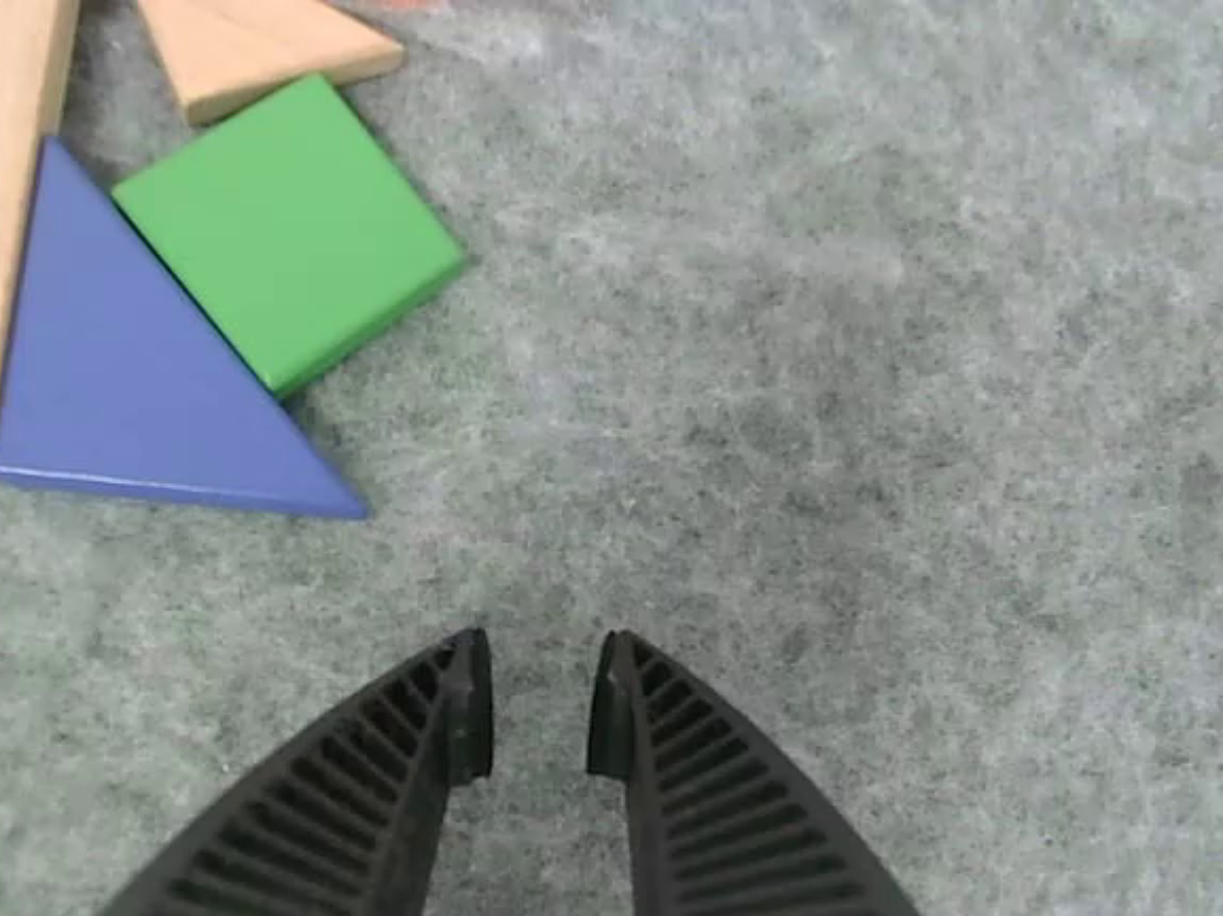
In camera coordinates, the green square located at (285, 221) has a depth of 5.4 inches.
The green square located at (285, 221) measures 1.4 inches across.
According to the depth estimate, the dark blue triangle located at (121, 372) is 5.0 inches from the camera.
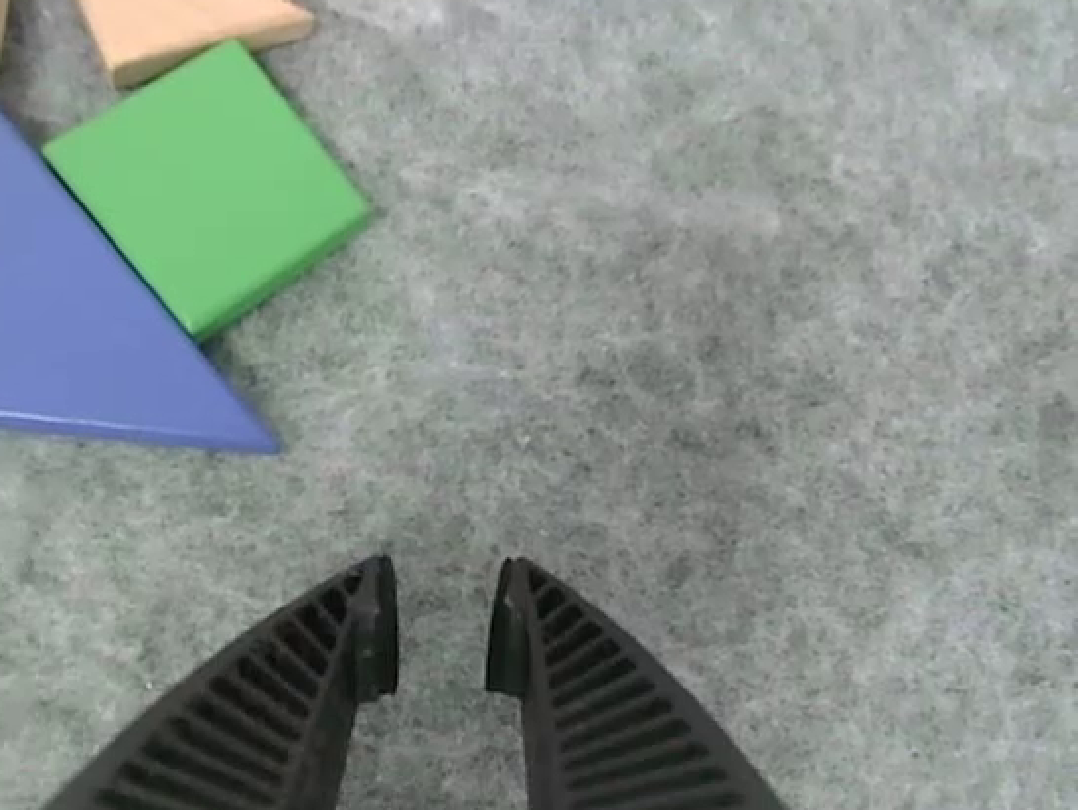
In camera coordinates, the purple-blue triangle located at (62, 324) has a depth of 5.0 inches.
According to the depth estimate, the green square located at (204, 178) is 5.4 inches from the camera.
